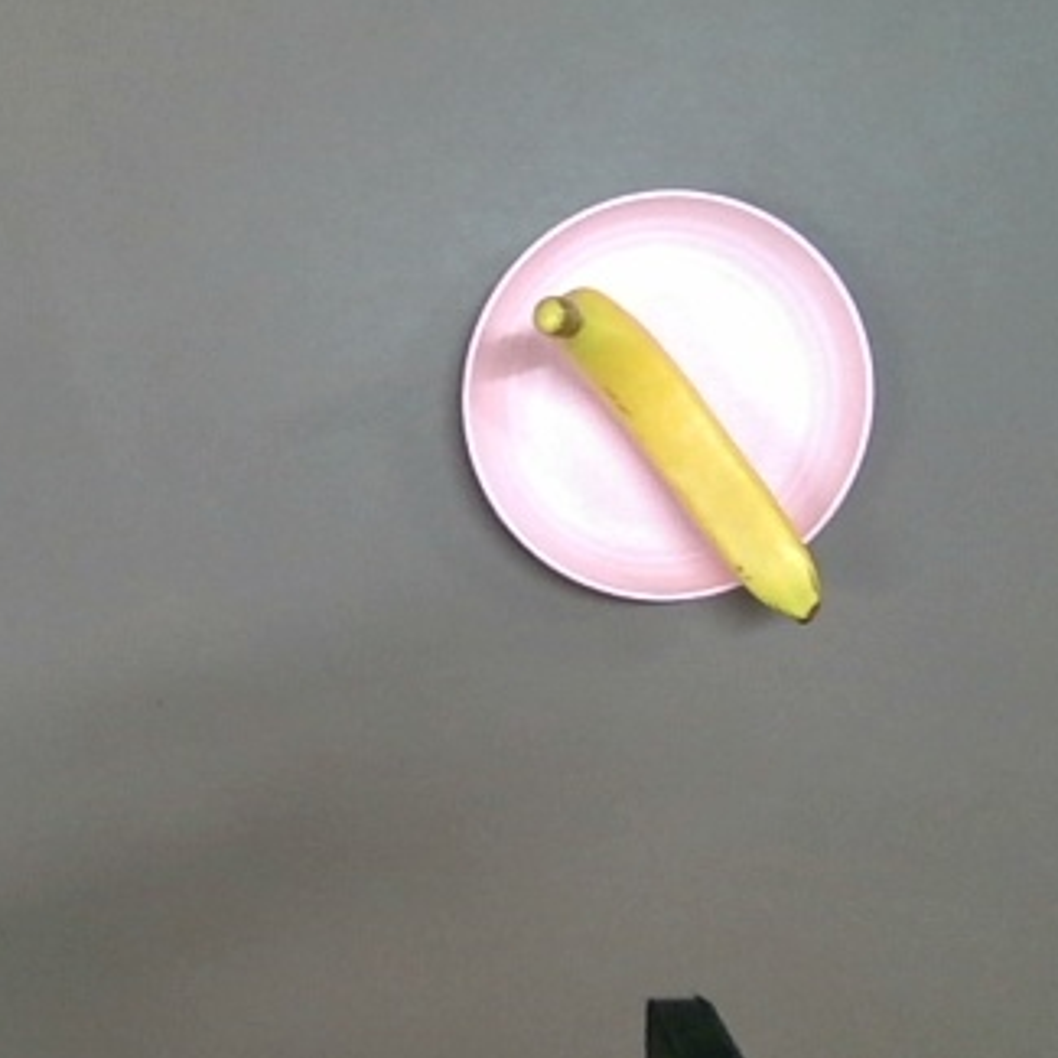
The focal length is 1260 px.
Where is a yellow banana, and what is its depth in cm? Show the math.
Position in the image: (678, 450)
Opposite edges: (564, 293), (817, 612)
Apparent size = sqrt((817 - 564)^2 + (612 - 293)^2) = 407 px
True size ≈ 18.9 cm
Distance = focal length * true size / apparent size = 1260 * 18.9 / 407 = 58.5 cm
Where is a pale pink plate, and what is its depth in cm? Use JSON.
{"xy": [773, 317], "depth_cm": 61.3}
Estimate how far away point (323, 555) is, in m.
0.65
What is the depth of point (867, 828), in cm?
64.6
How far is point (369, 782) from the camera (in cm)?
65.7
